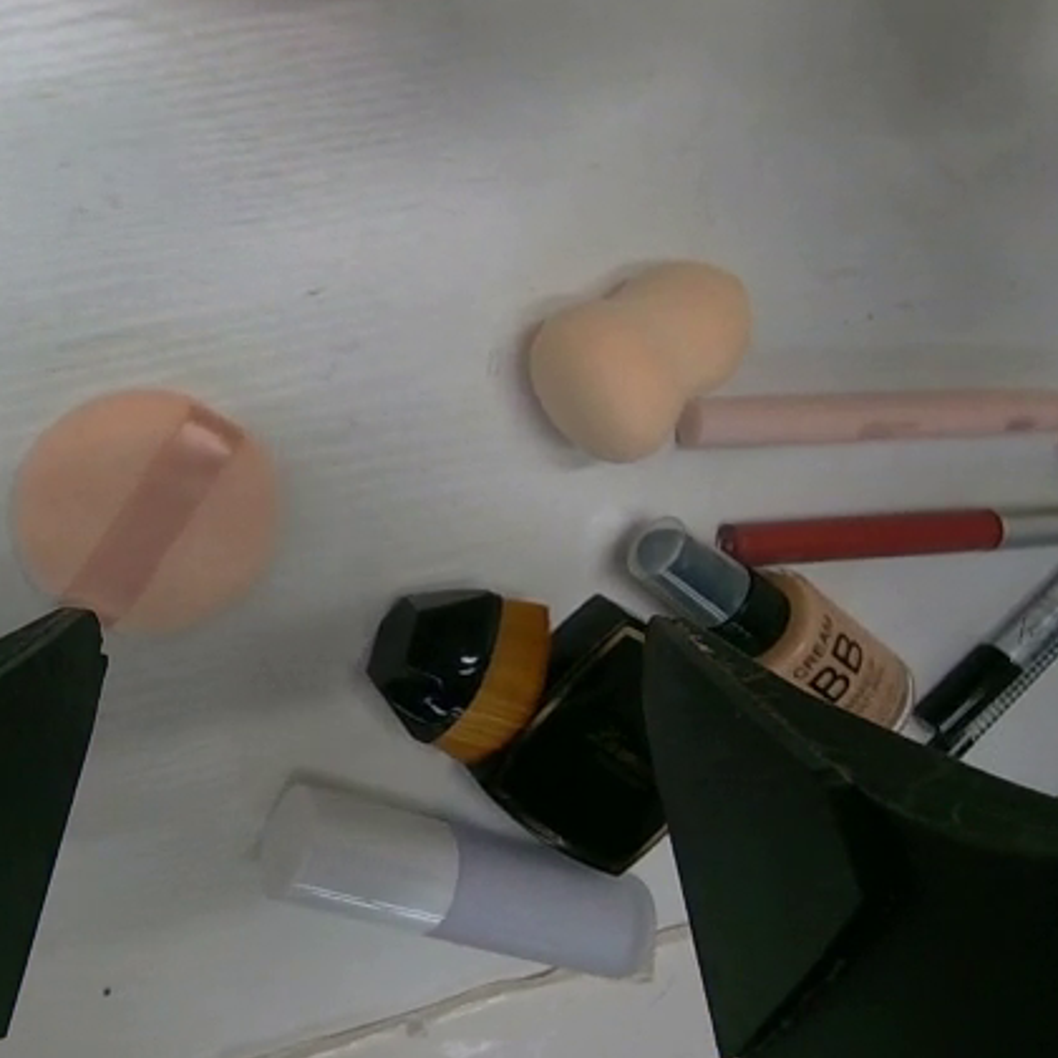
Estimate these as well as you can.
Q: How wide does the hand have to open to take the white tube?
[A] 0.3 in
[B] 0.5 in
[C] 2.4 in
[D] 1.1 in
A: D
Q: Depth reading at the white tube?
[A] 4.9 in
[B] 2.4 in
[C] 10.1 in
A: C
